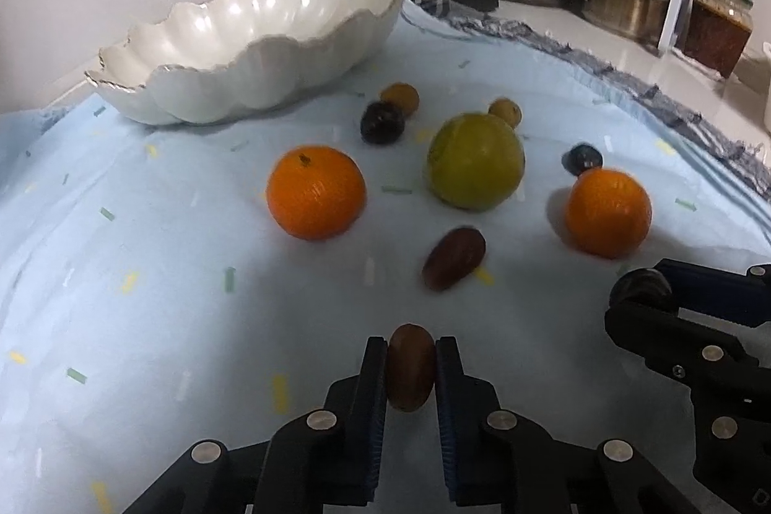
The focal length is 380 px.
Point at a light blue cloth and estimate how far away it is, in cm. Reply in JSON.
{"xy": [141, 312], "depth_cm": 14.4}
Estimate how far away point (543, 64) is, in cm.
27.9
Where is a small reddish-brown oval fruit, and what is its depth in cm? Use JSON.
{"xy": [409, 371], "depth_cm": 11.3}
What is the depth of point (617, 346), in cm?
13.5
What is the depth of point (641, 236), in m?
0.154
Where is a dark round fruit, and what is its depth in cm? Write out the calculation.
Position in the image: (382, 125)
Edges: (360, 122), (404, 122)
Apparent span = 404 - 360 = 44 px
True span ≈ 2.6 cm
Distance = focal length · true span / apparent span = 380 · 2.6 / 44 = 22.5 cm
